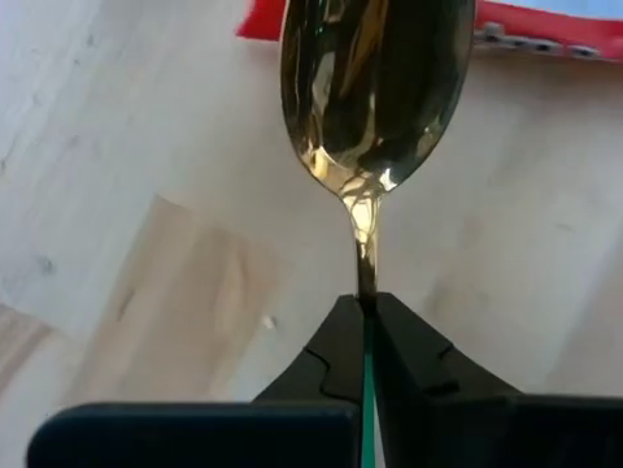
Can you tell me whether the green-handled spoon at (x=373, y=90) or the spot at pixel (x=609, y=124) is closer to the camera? The green-handled spoon at (x=373, y=90).
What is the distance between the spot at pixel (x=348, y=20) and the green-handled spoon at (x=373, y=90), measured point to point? 1.5 centimetres.
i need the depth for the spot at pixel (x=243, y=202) 12.4 centimetres.
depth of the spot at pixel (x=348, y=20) 8.6 centimetres.
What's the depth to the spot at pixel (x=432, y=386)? 6.1 centimetres.
